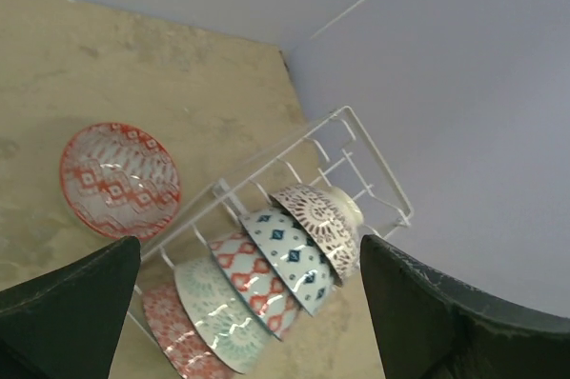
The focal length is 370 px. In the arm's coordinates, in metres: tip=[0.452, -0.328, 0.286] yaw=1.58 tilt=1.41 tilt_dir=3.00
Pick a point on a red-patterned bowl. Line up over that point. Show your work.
Red-patterned bowl: at (190, 354)
Where the gripper would land: (43, 323)
Gap right in the picture ≈ 0.083 m
Gap up in the picture ≈ -0.026 m
Picture right, in the arm's axes = (cos(yaw), sin(yaw)) = (cos(1.58), sin(1.58)) = (-0.009, 1.000)
Picture up, in the arm's axes = (-sin(yaw), cos(yaw)) = (-1.000, -0.009)
Move = gap right × picture right + gap up × picture up = 0.083 × (-0.009, 1.000) + (-0.026) × (-1.000, -0.009) = (0.025, 0.083) m
Target = tip + move = (0.452, -0.328) + (0.025, 0.083) = (0.477, -0.245) m
Distance to move = √(0.025² + 0.083²) = 0.087 m
Lined up before moving (within 0.02 m)? 0.087 ≥ 0.02, so no
